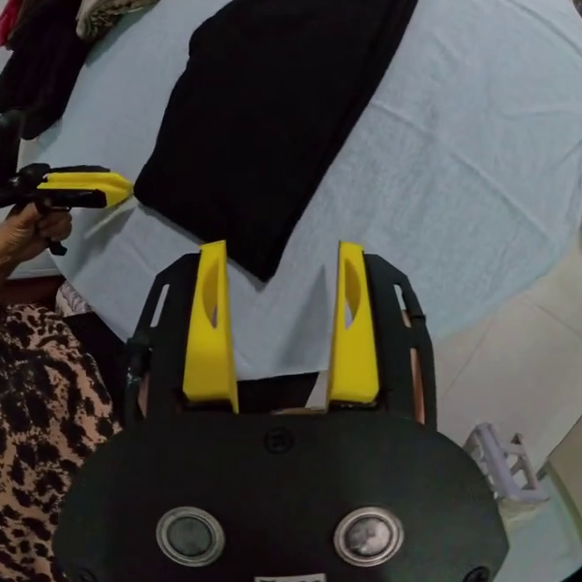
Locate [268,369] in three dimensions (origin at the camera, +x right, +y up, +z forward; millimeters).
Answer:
(-28, -96, 298)

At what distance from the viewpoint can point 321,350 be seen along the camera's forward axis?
10.83 inches

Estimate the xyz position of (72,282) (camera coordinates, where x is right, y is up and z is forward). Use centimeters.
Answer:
(-46.6, 0.3, 40.4)

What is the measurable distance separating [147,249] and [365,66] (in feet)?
1.215

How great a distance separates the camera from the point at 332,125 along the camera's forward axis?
21.6 centimetres

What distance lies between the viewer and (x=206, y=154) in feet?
0.842

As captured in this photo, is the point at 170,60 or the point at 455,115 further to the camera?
the point at 170,60

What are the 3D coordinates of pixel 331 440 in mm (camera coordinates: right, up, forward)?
(9, -34, 51)

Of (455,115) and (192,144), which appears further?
(192,144)

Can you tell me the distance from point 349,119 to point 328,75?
5.8cm

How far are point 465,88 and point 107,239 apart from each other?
55.8 centimetres

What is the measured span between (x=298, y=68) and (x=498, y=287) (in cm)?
32.7

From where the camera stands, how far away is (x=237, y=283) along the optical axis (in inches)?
11.19

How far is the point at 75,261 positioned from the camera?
38.9 cm

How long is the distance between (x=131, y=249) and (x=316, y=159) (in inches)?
11.88

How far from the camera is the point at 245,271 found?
0.279 metres

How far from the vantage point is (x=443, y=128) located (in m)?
0.192

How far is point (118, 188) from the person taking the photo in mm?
279

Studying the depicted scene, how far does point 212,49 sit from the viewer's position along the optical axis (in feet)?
0.716

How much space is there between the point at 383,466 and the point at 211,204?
0.949 feet
